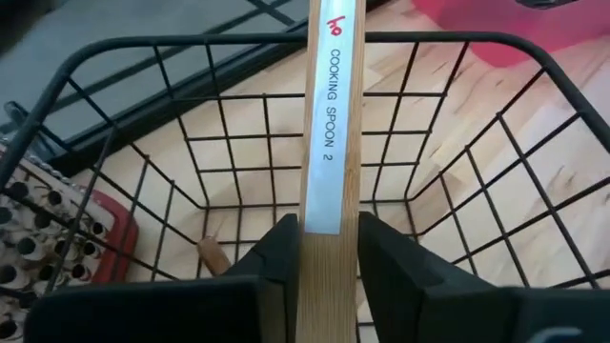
Which one is closer up, the spot at (520,121) or the spoon at (331,125)?

the spoon at (331,125)

What's the camera's distance to the spot at (368,87)?

317 mm

Camera-to-spot at (588,180) range?

253 mm

quick q: the spot at (326,159) under 200 mm from the cam?

yes

Need depth of the spot at (76,35) from the camera.

1787 mm

Please estimate how far the spoon at (331,125) lies from the spot at (278,206).

144 mm

How far away from the viewer does the spot at (278,206) sit?

239 mm

